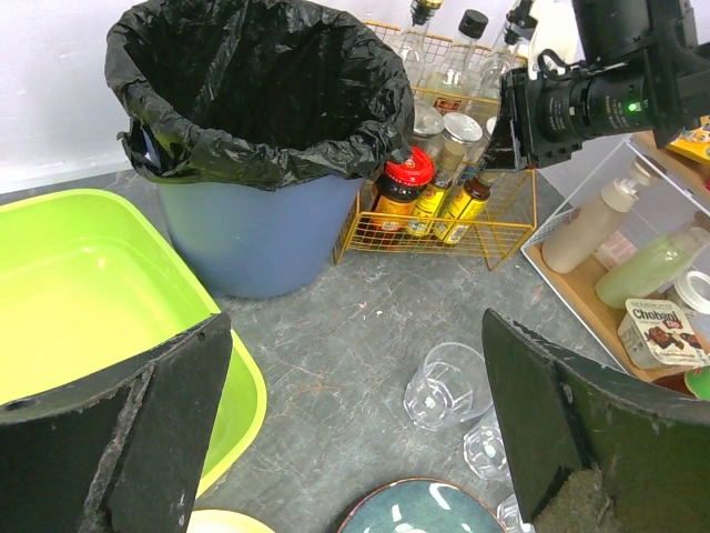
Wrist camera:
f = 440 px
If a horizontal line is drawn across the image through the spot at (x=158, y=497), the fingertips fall above it.
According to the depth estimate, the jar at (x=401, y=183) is 19.5 inches from the camera.
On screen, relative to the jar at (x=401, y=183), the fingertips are lower.
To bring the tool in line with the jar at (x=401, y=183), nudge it right.
